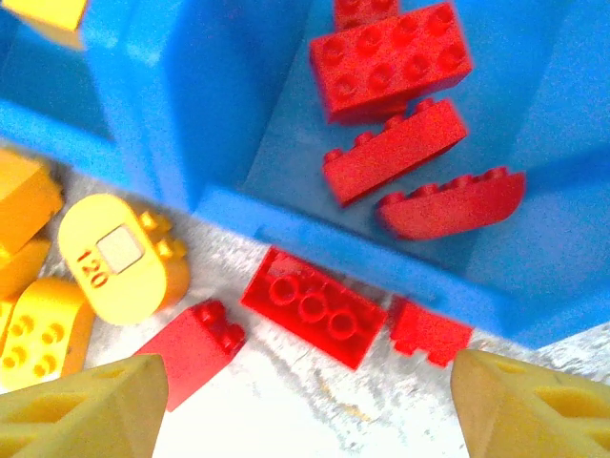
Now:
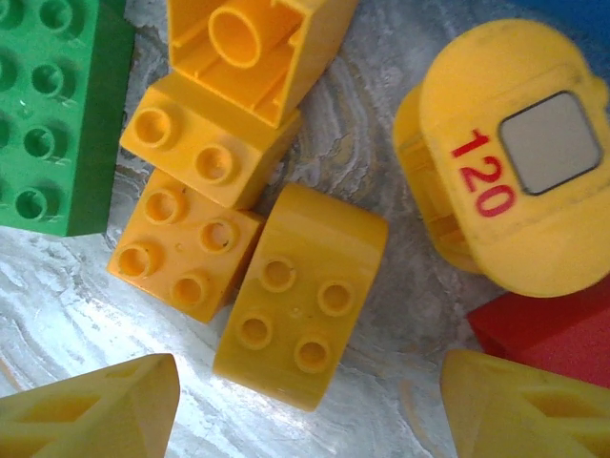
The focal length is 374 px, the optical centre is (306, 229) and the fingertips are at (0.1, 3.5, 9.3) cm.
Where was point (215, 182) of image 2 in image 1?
out of view
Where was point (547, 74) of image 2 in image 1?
[113, 218]
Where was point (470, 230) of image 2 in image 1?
[90, 295]
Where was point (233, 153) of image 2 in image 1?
out of view
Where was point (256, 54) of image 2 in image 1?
out of view
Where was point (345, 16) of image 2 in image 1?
[42, 193]
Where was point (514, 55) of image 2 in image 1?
[97, 211]
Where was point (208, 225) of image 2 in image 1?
out of view
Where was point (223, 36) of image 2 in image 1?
out of view
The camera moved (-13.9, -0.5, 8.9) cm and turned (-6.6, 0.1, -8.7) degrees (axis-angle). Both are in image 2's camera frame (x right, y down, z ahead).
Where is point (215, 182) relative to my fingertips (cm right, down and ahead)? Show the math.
In image 1: out of view, so can't triangulate
Depth by eye ≈ 8.6 cm
Right of the camera = (x - centre x) × depth / focal length = (215 - 306) × 8.6 / 374 = -2.1 cm
Down from the camera = (y - centre y) × depth / focal length = (182 - 229) × 8.6 / 374 = -1.1 cm
From the fingertips = (right, down, depth) - fingertips = (-2.1, -1.1, 8.6) - (0.1, 3.5, 9.3) = (-2.2, -4.6, -0.7) cm
If I closed now, would that point be between the fingertips? no
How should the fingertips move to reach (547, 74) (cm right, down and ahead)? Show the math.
In image 1: (113, 218)
Lens distortion: small
Corrected for the turn = (113, 218) rotated by (6.6, -0.1, 8.7) degrees = (117, 145)
Disparity in x = 117 - 547 = -430 px
Pixels from centre = 117 - 306 = -189 px
Depth = (focal length × move right - pixels from centre × move ahead) / disparity = (374 × (-13.9) - (-189) × 8.9) / (-430) = (-5198.6 - (-1682.1)) / (-430) = -3516.5 / (-430) = 8.2 cm
Right of the camera = (x - centre x) × depth / focal length = (547 - 306) × 8.2 / 374 = 5.3 cm
Down from the camera = (y - centre y) × depth / focal length = (74 - 229) × 8.2 / 374 = -3.4 cm
From the fingertips = (right, down, depth) - fingertips = (5.3, -3.4, 8.2) - (0.1, 3.5, 9.3) = (5.2, -6.9, -1.1) cm
If I closed now, would that point be between the fingertips? no
